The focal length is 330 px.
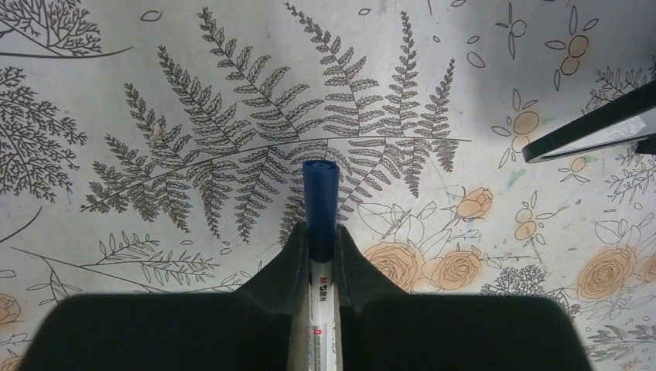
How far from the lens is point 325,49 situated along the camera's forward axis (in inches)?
4.82

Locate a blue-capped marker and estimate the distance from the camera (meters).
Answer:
(320, 197), 0.110 meters

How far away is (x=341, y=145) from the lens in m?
0.139

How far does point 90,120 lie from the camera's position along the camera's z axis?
0.385 ft

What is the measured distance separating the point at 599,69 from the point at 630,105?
83 millimetres

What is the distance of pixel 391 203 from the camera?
154 mm

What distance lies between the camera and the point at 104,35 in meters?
0.108

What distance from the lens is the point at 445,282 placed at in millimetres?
181

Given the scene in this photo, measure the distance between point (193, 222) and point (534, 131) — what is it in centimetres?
15.9

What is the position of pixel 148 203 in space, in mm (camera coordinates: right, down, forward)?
(-73, 6, 133)

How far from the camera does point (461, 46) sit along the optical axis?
132 mm

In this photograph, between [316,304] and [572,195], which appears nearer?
[316,304]

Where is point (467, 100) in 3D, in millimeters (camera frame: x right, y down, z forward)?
(59, -38, 141)

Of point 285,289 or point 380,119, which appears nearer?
point 285,289

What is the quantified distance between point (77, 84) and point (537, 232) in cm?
21.8

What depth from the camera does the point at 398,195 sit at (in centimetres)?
15.3

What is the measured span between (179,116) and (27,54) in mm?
48

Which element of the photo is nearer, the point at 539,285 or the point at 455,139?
the point at 455,139
